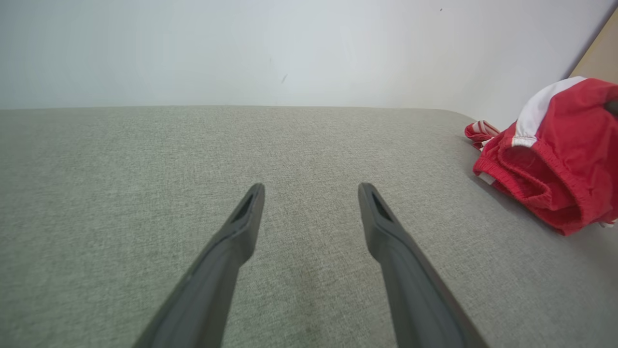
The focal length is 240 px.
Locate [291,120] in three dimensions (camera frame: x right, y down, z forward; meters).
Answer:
(-0.020, -0.064, 0.308)

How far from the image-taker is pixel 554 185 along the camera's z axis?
9.44 inches

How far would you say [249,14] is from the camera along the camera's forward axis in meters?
0.380

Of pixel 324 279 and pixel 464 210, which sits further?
pixel 464 210

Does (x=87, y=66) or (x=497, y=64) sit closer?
(x=87, y=66)

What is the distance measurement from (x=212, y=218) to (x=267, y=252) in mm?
44

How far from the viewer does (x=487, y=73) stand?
2.182ft

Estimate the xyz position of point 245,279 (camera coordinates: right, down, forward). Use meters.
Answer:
(-0.034, 0.061, 0.132)

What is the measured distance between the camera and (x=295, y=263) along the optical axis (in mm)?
147

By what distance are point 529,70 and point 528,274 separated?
0.864m

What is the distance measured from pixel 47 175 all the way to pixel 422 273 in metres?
0.233

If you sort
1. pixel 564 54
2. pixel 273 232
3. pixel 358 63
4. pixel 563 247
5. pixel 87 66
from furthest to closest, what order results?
pixel 564 54, pixel 358 63, pixel 87 66, pixel 563 247, pixel 273 232

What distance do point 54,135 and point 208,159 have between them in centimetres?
13.8

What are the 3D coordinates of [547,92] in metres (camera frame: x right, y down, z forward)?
(0.278, -0.089, 0.256)

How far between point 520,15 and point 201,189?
0.874 metres

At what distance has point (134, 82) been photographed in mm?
372

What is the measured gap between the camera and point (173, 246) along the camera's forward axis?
0.137m

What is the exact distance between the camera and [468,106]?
2.345ft

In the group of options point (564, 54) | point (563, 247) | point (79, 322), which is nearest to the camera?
point (79, 322)

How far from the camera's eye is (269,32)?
1.340 feet

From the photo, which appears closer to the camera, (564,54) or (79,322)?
(79,322)

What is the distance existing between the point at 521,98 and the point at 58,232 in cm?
114.4

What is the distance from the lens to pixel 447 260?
0.572 ft
